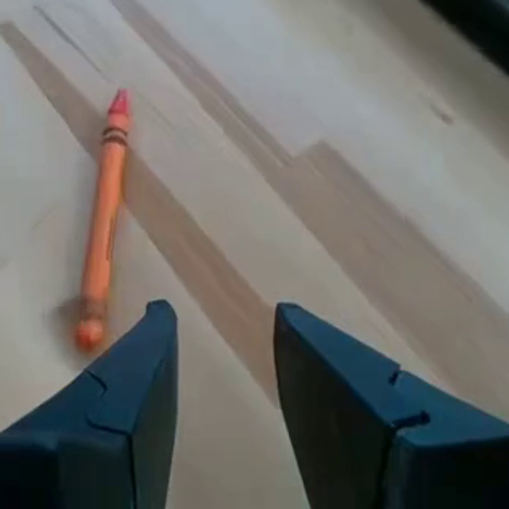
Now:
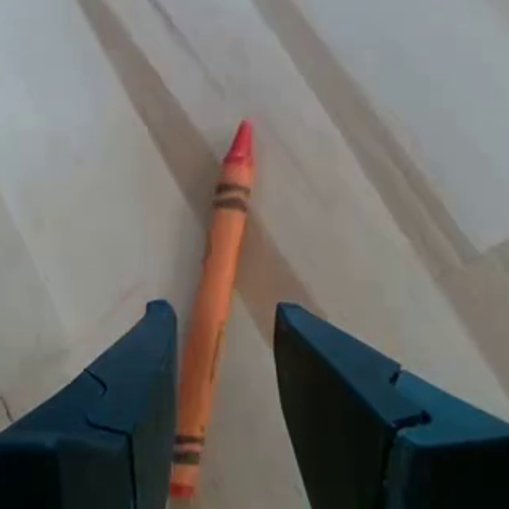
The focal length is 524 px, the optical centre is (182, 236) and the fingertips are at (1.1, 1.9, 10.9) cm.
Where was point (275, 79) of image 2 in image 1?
[139, 60]
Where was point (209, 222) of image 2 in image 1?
[99, 155]
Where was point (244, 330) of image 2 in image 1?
[130, 227]
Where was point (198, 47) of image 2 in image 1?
[83, 46]
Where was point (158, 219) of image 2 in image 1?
[61, 158]
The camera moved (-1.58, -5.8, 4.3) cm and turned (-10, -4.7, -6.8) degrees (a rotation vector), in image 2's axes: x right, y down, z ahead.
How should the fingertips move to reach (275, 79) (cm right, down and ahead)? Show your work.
Match in image 1: (139, 60)
Lens distortion: small
With the camera's turn undone = (139, 60) rotated by (10, 4.7, 6.8) degrees = (209, -50)
Parallax in y = -50 - 79 = -129 px
Pixels from centre = -50 - 236 = -286 px
Depth = (focal length * move down - pixels from centre * move ahead) / parallax = (524 * (-5.8) - (-286) * 4.3) / (-129) = (-3039.2 - (-1229.8)) / (-129) = -1809.4 / (-129) = 14.0 cm
Right of the camera = (x - centre x) * depth / focal length = (275 - 182) * 14.0 / 524 = 2.5 cm
Down from the camera = (y - centre y) * depth / focal length = (79 - 236) * 14.0 / 524 = -4.2 cm
From the fingertips = (right, down, depth) - fingertips = (2.5, -4.2, 14.0) - (1.1, 1.9, 10.9) = (1.4, -6.1, 3.1) cm
If I closed now, would that point be between the fingertips? no
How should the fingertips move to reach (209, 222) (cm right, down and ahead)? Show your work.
Match in image 1: (99, 155)
Lens distortion: small
With the camera's turn undone = (99, 155) rotated by (10, 4.7, 6.8) degrees = (156, 52)
Parallax in y = 52 - 222 = -170 px
Pixels from centre = 52 - 236 = -184 px
Depth = (focal length * move down - pixels from centre * move ahead) / parallax = (524 * (-5.8) - (-184) * 4.3) / (-170) = (-3039.2 - (-791.2)) / (-170) = -2248 / (-170) = 13.2 cm
Right of the camera = (x - centre x) * depth / focal length = (209 - 182) * 13.2 / 524 = 0.7 cm
Down from the camera = (y - centre y) * depth / focal length = (222 - 236) * 13.2 / 524 = -0.4 cm
From the fingertips = (right, down, depth) - fingertips = (0.7, -0.4, 13.2) - (1.1, 1.9, 10.9) = (-0.4, -2.3, 2.3) cm
If I closed now, would that point be between the fingertips? no
